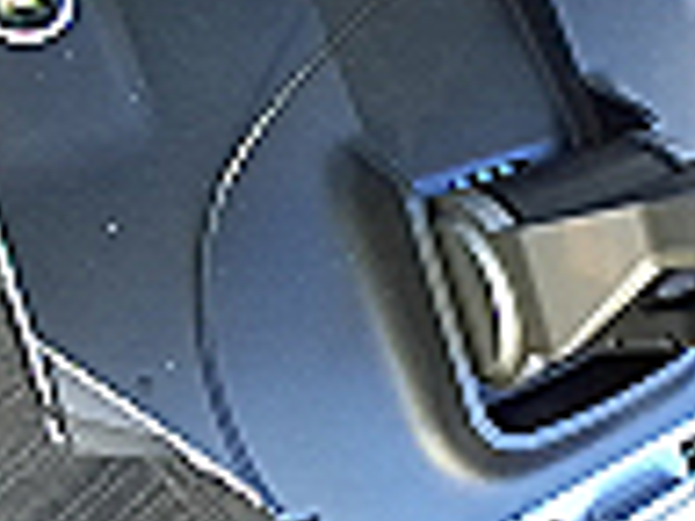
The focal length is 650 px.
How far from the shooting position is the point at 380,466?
1.365 feet

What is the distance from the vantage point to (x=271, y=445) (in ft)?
1.315

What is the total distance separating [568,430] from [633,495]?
0.087 metres

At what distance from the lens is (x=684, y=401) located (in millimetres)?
477

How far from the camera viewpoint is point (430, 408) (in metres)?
0.426

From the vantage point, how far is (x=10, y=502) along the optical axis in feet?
2.173

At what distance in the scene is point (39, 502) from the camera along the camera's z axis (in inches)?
26.43

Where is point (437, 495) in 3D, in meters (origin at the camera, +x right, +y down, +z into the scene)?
(0.060, 0.156, 0.423)

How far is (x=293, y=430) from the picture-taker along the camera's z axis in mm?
405

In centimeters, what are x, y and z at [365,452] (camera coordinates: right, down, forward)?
(1.2, 12.3, 41.5)

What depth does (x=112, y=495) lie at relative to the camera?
2.266 ft

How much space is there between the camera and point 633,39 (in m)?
0.511

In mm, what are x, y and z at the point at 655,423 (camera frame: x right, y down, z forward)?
(232, 123, 467)
